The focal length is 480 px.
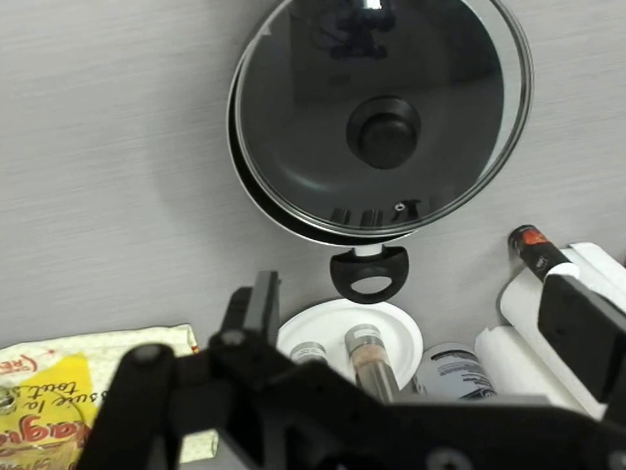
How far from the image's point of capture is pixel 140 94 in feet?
1.608

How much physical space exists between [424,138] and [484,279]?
0.300 m

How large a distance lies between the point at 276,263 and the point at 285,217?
0.155 m

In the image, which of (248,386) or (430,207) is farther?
(430,207)

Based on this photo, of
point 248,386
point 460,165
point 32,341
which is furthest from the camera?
point 32,341

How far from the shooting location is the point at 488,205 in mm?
599

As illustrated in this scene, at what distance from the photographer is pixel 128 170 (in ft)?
1.740

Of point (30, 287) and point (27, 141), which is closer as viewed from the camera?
point (27, 141)

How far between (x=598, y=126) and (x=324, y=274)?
1.230 feet

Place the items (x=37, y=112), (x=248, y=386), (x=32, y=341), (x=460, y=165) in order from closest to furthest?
(x=248, y=386) → (x=460, y=165) → (x=37, y=112) → (x=32, y=341)

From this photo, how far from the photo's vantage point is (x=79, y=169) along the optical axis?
52.4 cm

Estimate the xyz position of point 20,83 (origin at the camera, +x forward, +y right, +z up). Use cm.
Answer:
(47.4, -28.7, 14.8)

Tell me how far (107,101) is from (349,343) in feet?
1.366

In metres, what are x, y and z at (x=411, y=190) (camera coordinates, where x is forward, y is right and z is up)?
(0.457, 0.095, 0.042)

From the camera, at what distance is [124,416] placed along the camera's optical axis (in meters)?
0.089

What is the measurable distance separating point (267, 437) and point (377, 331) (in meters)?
0.579

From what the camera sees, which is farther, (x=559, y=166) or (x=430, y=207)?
(x=559, y=166)

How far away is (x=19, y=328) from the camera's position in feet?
2.052

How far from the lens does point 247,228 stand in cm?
58.4

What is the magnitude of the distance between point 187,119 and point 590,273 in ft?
1.634

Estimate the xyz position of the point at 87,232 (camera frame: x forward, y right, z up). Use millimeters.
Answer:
(564, -264, 3)

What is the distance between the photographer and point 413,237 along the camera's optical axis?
0.612 meters

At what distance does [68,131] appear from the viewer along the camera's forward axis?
502 millimetres
